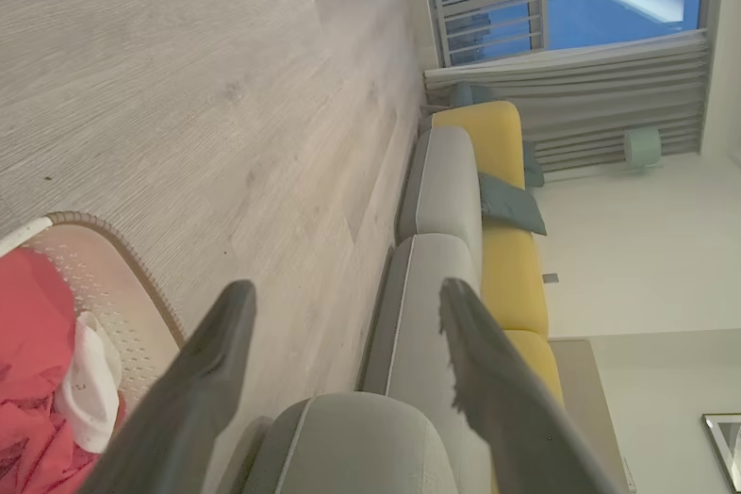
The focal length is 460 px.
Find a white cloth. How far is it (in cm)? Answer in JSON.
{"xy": [85, 401], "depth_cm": 43.8}
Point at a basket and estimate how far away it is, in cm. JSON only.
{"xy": [110, 281], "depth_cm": 45.7}
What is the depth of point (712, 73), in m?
3.480
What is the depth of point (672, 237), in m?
3.081
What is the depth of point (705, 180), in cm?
350.6
